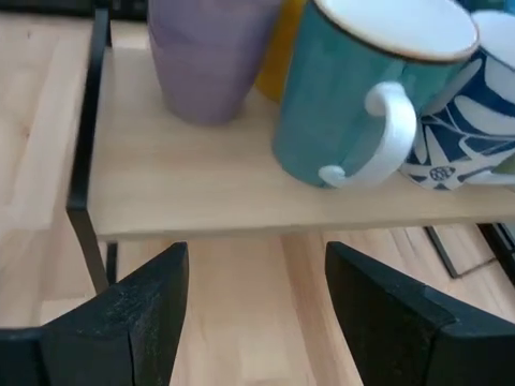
Prompt: Sliding the handle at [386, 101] straight sideways out of the frame, which way is the longer trip, left or right? Format: JSON
Response: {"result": "left"}

Prompt: To set a cup at the far right of the pair in the image, next to which object should it go, the ribbed lavender mug or the handle? Format: JSON
Response: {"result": "the handle"}

